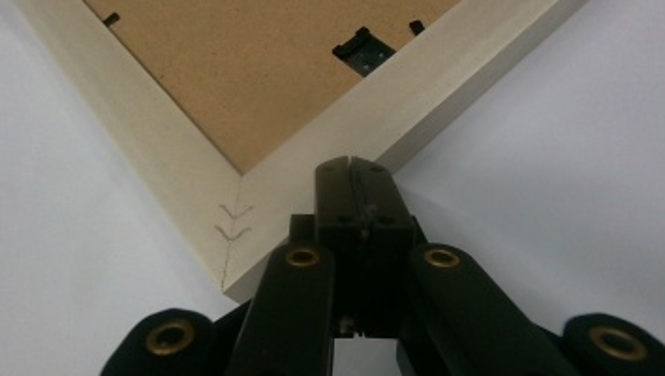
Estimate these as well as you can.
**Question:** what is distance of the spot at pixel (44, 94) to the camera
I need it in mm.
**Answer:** 164

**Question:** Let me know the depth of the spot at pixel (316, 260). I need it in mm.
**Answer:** 73

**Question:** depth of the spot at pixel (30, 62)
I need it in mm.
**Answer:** 174

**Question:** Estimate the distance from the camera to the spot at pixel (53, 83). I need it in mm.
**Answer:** 166

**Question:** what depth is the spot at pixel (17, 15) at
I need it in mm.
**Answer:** 191

